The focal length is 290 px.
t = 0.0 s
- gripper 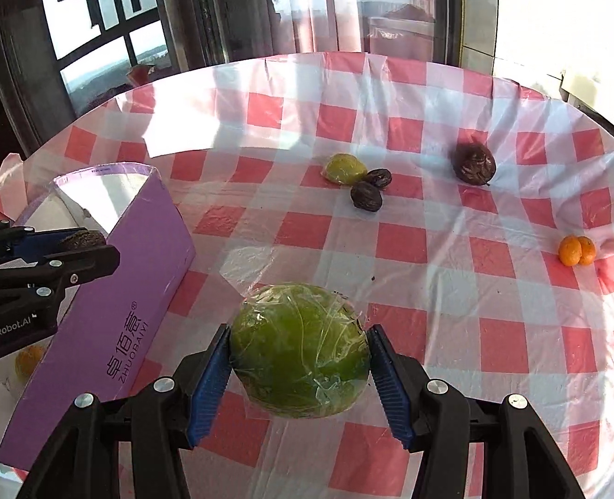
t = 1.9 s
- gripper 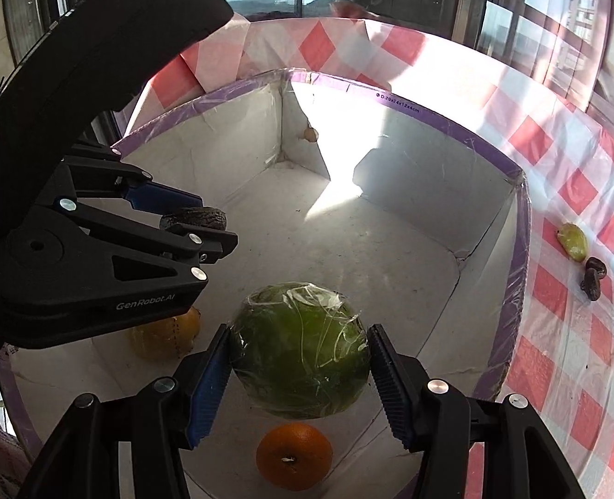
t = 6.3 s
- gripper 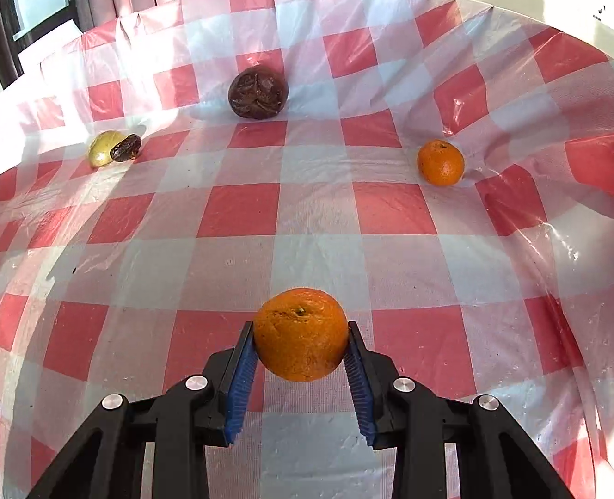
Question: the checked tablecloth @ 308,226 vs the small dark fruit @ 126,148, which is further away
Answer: the small dark fruit

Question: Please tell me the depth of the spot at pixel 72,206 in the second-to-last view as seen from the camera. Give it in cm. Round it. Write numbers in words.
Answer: seven centimetres

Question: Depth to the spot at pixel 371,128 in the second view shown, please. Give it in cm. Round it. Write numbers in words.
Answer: twenty-four centimetres

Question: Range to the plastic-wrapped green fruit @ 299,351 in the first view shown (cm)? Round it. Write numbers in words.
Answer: nine centimetres

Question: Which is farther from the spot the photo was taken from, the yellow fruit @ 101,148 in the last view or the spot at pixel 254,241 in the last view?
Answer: the yellow fruit @ 101,148 in the last view

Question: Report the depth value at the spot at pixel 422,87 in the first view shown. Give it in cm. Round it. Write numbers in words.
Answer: thirty-four centimetres

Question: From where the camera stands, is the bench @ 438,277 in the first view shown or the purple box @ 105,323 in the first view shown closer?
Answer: the purple box

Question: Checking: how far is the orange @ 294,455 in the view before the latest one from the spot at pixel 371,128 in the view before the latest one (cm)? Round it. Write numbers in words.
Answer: twenty-six centimetres

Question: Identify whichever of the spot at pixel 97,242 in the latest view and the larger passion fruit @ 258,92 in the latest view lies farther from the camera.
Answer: the larger passion fruit @ 258,92 in the latest view

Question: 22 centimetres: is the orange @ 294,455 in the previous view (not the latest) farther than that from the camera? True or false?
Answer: false

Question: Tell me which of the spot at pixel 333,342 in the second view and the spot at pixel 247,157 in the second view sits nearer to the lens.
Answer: the spot at pixel 333,342 in the second view

